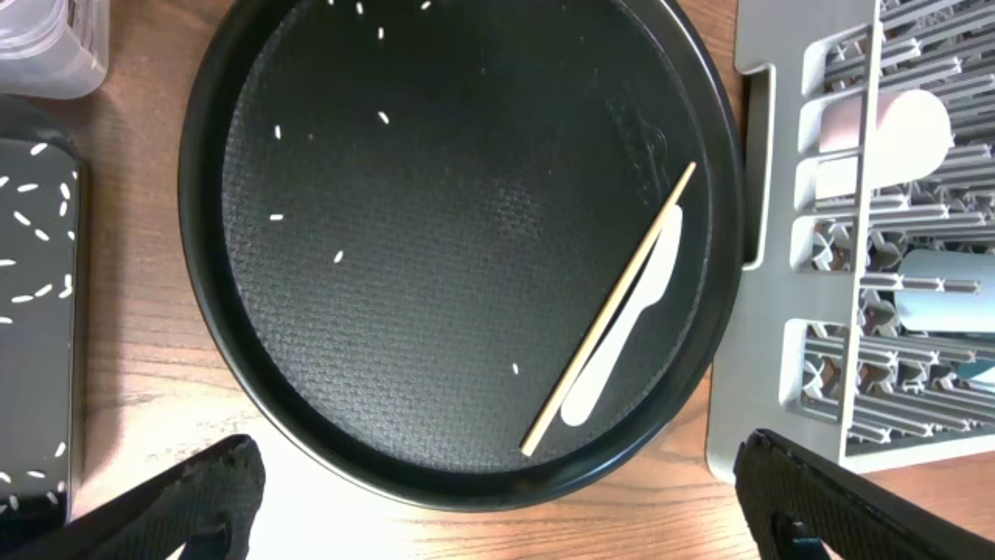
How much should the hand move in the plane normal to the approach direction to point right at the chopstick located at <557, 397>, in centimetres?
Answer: right by 3.7 cm and down by 14.2 cm
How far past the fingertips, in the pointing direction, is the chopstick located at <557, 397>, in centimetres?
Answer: 19.3 cm
